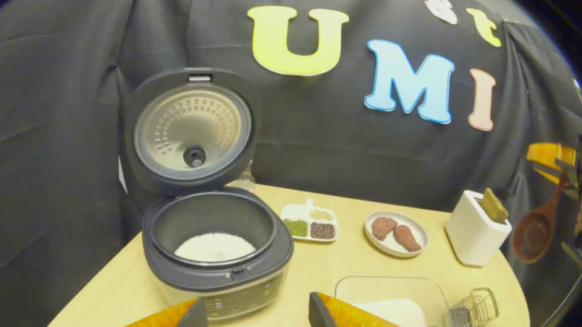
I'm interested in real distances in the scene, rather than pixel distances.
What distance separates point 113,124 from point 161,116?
26.12 inches

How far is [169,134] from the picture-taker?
1.216 feet

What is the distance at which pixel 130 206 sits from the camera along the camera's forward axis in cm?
90.4

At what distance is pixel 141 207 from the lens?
0.958 meters

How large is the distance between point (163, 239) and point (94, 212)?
24.96 inches

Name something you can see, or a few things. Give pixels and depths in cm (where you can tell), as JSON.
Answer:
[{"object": "spoon", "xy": [535, 231]}, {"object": "rice cooker", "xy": [212, 263], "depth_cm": 27.2}, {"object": "white chopstick holder", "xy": [475, 234]}, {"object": "small wire rack", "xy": [473, 310]}]

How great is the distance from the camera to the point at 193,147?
0.416 m

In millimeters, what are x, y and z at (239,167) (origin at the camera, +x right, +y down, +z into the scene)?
(-109, 9, 489)

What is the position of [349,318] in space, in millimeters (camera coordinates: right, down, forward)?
(35, 91, 94)

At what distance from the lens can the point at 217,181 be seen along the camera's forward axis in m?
0.475

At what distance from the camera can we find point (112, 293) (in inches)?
11.52

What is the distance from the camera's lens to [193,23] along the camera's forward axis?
68.4 cm

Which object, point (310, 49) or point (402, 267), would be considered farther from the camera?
point (310, 49)

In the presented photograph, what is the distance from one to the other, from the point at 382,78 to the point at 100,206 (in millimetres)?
1230

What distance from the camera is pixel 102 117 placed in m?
0.678

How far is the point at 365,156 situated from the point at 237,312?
0.736 m

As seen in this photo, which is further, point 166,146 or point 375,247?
point 375,247

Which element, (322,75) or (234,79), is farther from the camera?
(322,75)
